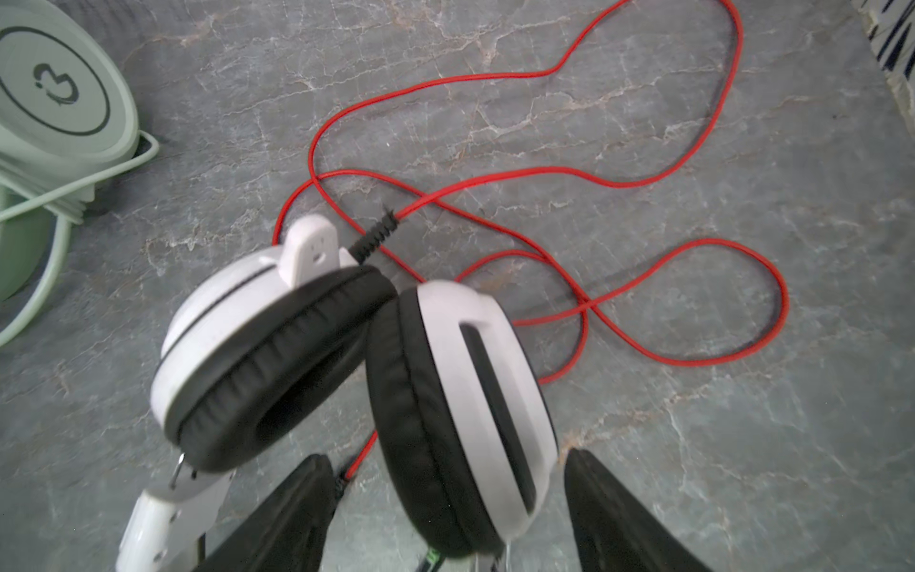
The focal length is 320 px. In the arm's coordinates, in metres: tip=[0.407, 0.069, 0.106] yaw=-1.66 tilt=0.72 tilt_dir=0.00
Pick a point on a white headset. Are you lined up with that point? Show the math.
White headset: at (223, 317)
Where the gripper would land if it went straight down: (443, 465)
Offset right in the image ≈ -0.072 m
Offset up in the image ≈ 0.042 m
Image right, in the arm's axes = (cos(yaw), sin(yaw)) = (cos(-1.66), sin(-1.66)) = (-0.089, -0.996)
Image up, in the arm's axes = (-sin(yaw), cos(yaw)) = (0.996, -0.089)
Move = offset right * image right + offset up * image up = -0.072 * (-0.089, -0.996) + 0.042 * (0.996, -0.089) = (0.048, 0.068) m
Target = tip + move = (0.407, 0.069) + (0.048, 0.068) = (0.455, 0.137) m
Distance to move = sqrt(0.048^2 + 0.068^2) = 0.083 m
Lined up (within 0.02 m)? 0.083 >= 0.02, so no
